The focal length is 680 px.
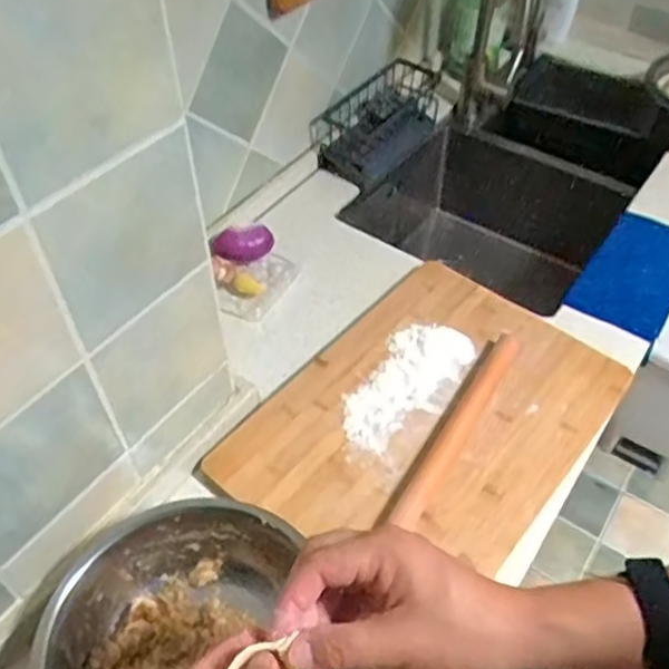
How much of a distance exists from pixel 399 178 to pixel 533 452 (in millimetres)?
651

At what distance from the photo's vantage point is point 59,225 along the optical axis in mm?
481

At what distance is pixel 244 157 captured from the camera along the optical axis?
1031 mm

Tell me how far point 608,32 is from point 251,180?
0.826 meters

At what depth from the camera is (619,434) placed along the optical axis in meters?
1.639

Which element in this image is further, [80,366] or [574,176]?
[574,176]

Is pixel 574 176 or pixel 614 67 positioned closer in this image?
pixel 574 176

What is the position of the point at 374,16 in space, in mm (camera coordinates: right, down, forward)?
(66, -530, 1136)

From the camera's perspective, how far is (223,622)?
0.653 m

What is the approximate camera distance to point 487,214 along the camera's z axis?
139.5cm

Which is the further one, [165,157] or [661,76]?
[661,76]

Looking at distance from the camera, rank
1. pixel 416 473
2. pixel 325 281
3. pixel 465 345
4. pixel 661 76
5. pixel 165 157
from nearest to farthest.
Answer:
pixel 165 157
pixel 416 473
pixel 465 345
pixel 325 281
pixel 661 76

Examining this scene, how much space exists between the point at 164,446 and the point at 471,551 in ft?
1.155

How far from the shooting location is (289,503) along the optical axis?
2.426ft

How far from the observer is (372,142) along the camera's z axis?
1199 millimetres

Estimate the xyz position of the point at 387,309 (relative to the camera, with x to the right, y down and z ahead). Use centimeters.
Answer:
(7.1, -3.3, 91.0)

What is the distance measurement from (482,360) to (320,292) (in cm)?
25.1

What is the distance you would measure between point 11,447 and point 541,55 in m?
1.332

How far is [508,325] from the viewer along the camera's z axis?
2.964 feet

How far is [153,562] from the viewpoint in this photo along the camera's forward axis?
68.2cm

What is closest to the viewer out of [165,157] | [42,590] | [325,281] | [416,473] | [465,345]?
[165,157]

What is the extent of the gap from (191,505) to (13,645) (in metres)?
0.210

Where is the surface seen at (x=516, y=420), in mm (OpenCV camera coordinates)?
(216, 102, 809)
